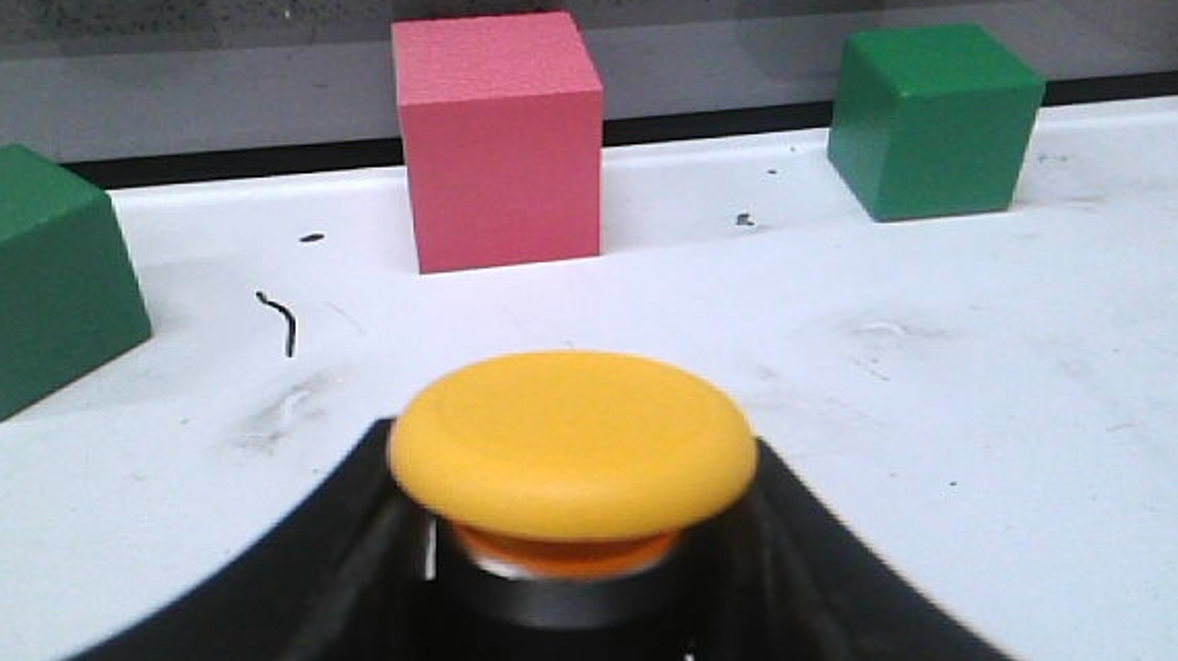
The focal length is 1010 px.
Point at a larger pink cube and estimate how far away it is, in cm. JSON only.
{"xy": [501, 93], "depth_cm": 28.9}
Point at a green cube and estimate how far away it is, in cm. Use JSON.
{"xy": [27, 294], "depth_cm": 25.9}
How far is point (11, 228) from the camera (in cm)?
25.2
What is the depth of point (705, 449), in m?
0.102
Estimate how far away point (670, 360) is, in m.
0.287
